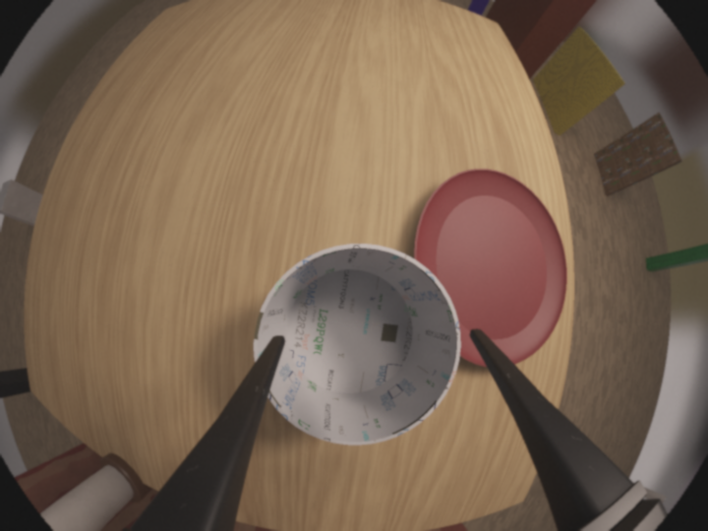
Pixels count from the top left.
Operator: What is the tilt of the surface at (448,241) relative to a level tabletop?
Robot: about 0 degrees
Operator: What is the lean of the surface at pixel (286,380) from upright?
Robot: about 1 degree
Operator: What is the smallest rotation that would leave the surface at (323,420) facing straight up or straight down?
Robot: about 89 degrees
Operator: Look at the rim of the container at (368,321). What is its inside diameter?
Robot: about 0.13 m
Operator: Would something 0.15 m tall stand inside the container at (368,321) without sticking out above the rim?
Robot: no
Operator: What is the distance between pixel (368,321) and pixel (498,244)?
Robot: about 0.18 m
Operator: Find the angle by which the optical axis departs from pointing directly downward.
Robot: about 10 degrees
